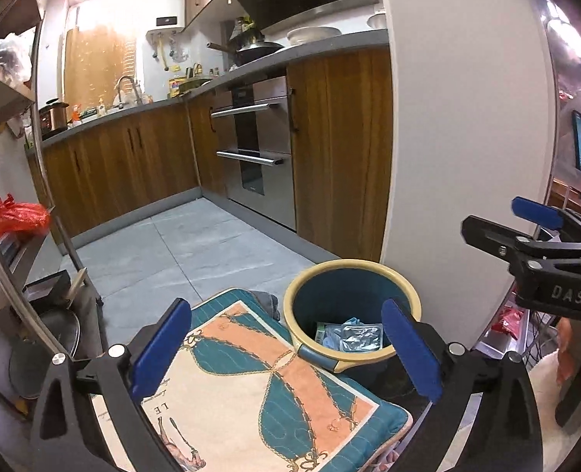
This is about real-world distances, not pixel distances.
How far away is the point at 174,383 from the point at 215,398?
7.9cm

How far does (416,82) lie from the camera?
0.30 metres

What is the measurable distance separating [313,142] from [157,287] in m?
0.80

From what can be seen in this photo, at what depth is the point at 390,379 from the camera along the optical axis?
1.601 ft

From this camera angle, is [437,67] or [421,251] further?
[421,251]

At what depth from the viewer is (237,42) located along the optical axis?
1.37 m

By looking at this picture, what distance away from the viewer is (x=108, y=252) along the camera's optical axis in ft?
3.60

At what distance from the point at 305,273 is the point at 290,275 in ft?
1.34

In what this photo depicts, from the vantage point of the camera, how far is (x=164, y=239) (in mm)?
1187

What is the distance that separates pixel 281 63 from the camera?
0.62 m

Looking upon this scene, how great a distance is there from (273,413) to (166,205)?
5.254 feet

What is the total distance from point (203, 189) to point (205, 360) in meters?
1.47

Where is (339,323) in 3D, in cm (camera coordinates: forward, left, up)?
(57.9, -12.7, -22.7)

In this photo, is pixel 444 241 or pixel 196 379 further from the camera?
pixel 444 241

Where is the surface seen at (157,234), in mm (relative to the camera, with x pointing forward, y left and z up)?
(1250, 785, 9)

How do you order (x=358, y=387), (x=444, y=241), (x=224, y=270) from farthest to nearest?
(x=224, y=270) > (x=444, y=241) > (x=358, y=387)

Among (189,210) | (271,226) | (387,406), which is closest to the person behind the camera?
(387,406)

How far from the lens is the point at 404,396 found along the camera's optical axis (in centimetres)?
43.8

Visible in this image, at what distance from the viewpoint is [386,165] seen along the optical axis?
0.54 meters

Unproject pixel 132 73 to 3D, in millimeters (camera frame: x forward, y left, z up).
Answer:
(1342, 1354, 1408)

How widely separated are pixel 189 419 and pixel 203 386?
0.206 feet

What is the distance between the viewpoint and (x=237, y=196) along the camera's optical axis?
1.24 m
